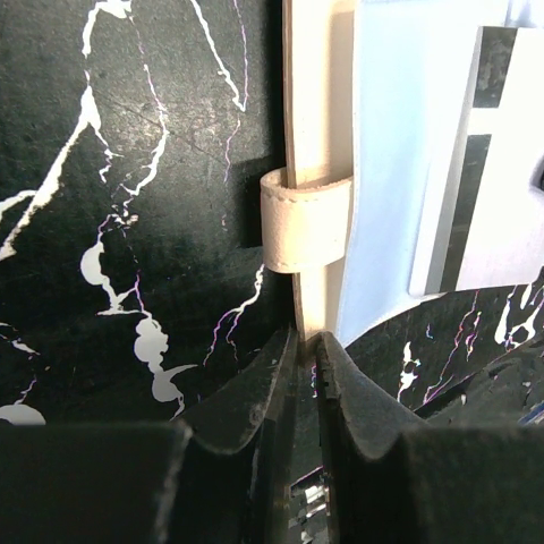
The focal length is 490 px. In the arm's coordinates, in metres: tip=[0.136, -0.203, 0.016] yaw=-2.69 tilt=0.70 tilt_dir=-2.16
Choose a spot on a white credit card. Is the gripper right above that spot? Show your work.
White credit card: pixel (532, 170)
Spot straight below the gripper: (297, 329)
Offset right in the picture ≈ 0.086 m
Offset up in the picture ≈ 0.038 m
Picture right, in the arm's axes = (cos(yaw), sin(yaw)) = (cos(-2.69), sin(-2.69)) = (-0.900, -0.436)
Picture up, in the arm's axes = (-sin(yaw), cos(yaw)) = (0.436, -0.900)
Move = offset right · picture right + offset up · picture up = 0.086 · (-0.900, -0.436) + 0.038 · (0.436, -0.900) = (-0.061, -0.072) m
New position = tip + move = (0.136, -0.203) + (-0.061, -0.072) = (0.075, -0.275) m
Length of the move = √((-0.061)² + (-0.072)²) = 0.094 m
Lined up (within 0.02 m)? 0.094 ≥ 0.02, so no
